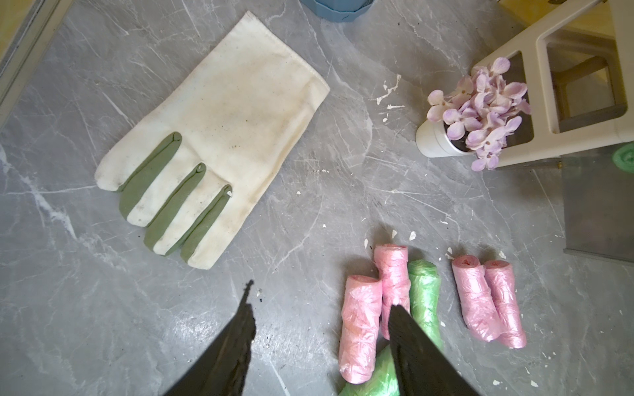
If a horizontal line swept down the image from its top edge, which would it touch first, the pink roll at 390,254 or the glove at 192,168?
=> The glove.
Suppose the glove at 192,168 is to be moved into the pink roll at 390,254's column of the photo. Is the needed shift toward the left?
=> No.
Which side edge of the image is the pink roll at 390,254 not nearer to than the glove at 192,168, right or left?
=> Left.
